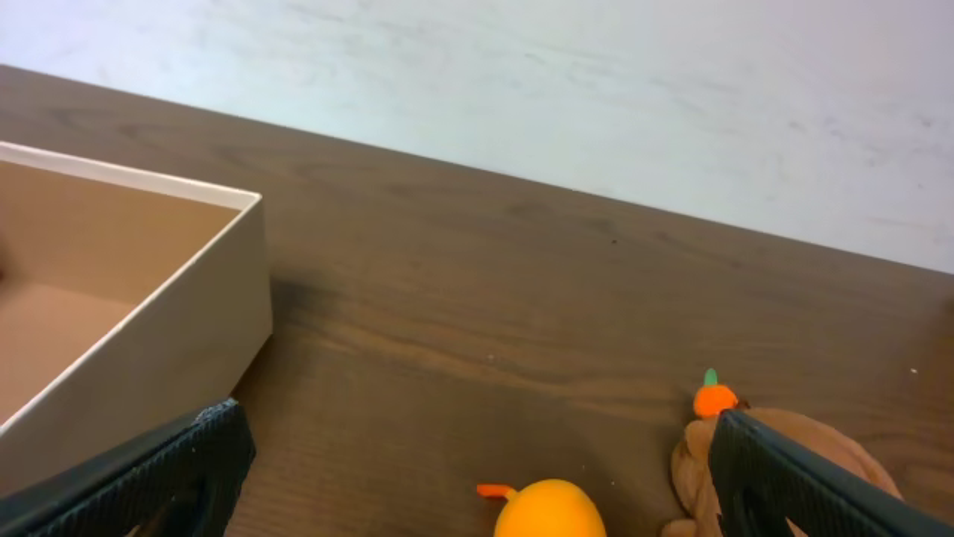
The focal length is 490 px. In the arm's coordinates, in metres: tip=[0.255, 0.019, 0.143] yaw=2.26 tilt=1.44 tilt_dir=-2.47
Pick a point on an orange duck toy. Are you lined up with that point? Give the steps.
Orange duck toy: at (550, 512)
Where the gripper would land if lowered straight down: below the picture
Offset right in the picture ≈ 0.046 m
Offset up in the picture ≈ 0.056 m
Picture right, in the arm's axes = (cos(yaw), sin(yaw)) = (cos(2.26), sin(2.26)) = (-0.636, 0.772)
Picture up, in the arm's axes = (-sin(yaw), cos(yaw)) = (-0.772, -0.636)
Move = offset right * picture right + offset up * picture up = 0.046 * (-0.636, 0.772) + 0.056 * (-0.772, -0.636) = (-0.072, 0.000) m
New position = tip + move = (0.255, 0.019) + (-0.072, 0.000) = (0.183, 0.019) m
Length of the move = sqrt((-0.072)^2 + 0.000^2) = 0.072 m
Lined up (within 0.02 m)? 0.072 >= 0.02, so no
